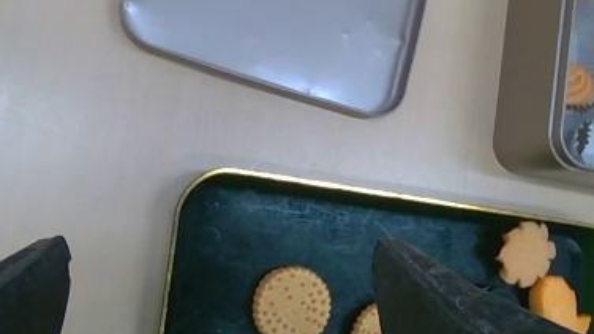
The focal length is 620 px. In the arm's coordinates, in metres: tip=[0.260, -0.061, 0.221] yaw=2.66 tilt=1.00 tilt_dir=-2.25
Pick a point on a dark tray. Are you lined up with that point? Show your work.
Dark tray: pixel (245, 222)
Spot straight below the gripper: (128, 240)
Offset right in the image: about 0.069 m
Offset up in the image: about 0.010 m
Image right, in the arm's axes = (cos(yaw), sin(yaw)) = (cos(2.66), sin(2.66)) = (-0.886, 0.463)
Image up, in the arm's axes = (-sin(yaw), cos(yaw)) = (-0.463, -0.886)
Move = offset right * image right + offset up * image up = 0.069 * (-0.886, 0.463) + 0.010 * (-0.463, -0.886) = (-0.066, 0.023) m
Goal = tip + move = (0.260, -0.061) + (-0.066, 0.023) = (0.194, -0.038) m
Distance to move = sqrt((-0.066)^2 + 0.023^2) = 0.070 m
Lined up (within 0.02 m)? 0.070 >= 0.02, so no
